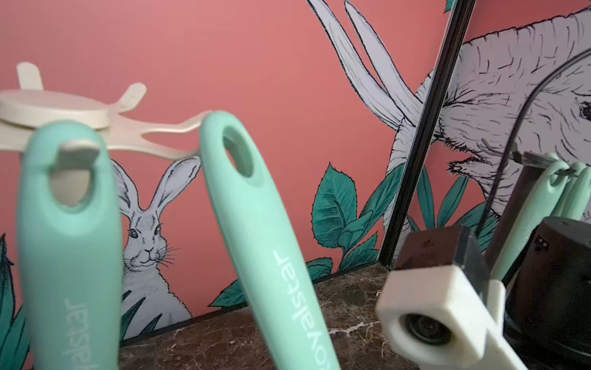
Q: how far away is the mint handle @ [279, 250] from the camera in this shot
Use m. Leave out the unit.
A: 0.081
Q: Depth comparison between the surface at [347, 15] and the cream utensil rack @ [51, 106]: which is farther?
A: surface at [347, 15]
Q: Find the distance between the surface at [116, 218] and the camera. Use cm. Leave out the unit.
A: 8.6
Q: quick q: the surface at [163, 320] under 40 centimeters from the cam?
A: No.
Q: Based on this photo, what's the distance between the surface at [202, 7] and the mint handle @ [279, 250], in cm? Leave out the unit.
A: 47.8
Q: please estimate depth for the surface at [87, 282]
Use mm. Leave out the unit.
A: 84
